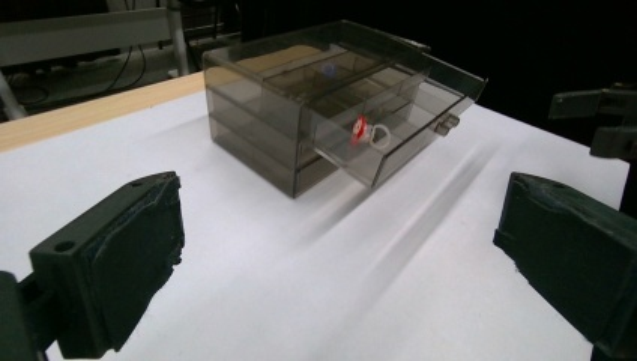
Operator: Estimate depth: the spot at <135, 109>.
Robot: Roughly 17.0 in.
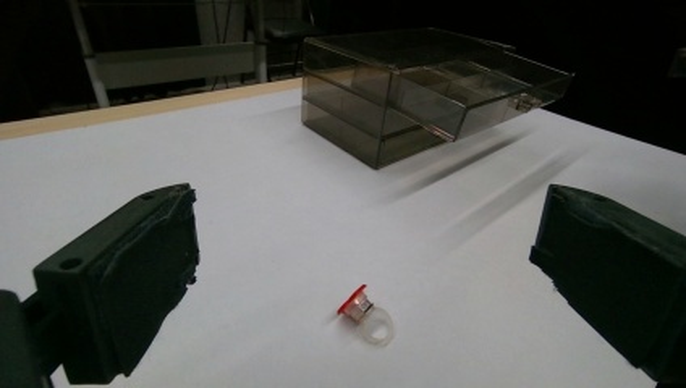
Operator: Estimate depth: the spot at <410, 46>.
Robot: Roughly 18.6 in.
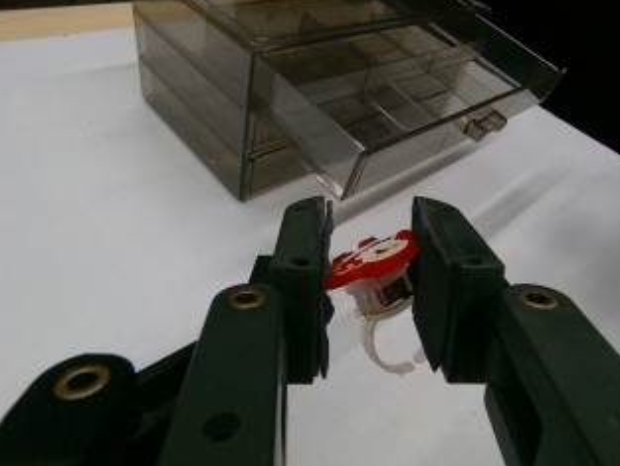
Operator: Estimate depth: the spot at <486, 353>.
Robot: Roughly 3.2 in.
